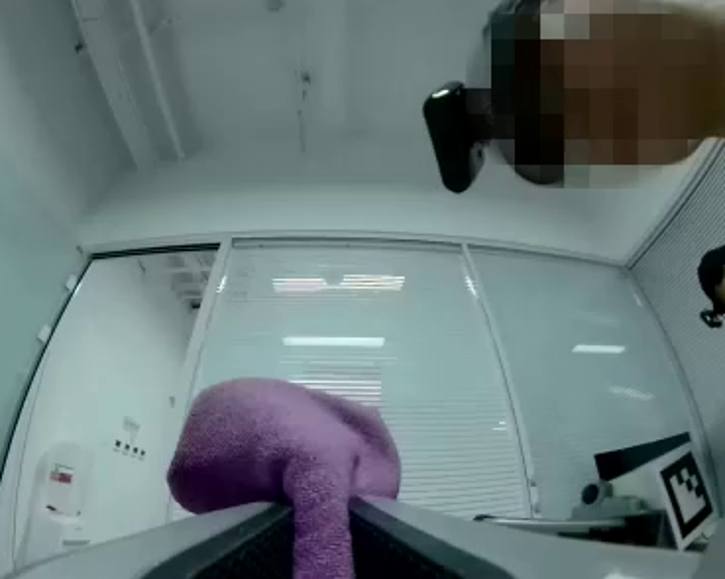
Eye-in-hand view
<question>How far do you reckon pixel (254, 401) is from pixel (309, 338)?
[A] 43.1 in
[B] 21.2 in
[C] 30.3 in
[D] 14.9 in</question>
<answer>[A] 43.1 in</answer>
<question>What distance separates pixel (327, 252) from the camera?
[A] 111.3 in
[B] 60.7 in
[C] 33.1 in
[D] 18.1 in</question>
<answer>[B] 60.7 in</answer>
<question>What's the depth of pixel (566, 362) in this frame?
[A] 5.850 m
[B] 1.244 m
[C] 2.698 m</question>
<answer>[B] 1.244 m</answer>
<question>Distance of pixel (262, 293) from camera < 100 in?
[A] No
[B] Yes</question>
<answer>[B] Yes</answer>
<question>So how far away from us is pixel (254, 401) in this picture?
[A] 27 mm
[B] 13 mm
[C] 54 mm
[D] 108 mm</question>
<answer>[D] 108 mm</answer>
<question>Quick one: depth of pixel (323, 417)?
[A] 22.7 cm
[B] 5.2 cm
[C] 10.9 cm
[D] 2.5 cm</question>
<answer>[C] 10.9 cm</answer>
